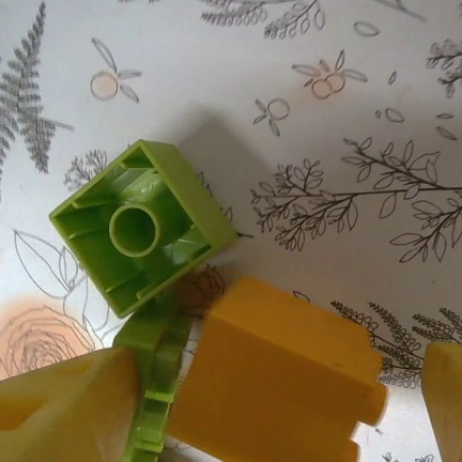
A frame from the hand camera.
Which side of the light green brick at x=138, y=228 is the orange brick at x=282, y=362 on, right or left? right
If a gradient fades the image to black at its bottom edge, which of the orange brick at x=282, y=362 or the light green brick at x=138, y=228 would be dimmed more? the orange brick
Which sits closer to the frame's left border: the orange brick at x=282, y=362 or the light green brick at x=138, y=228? the light green brick
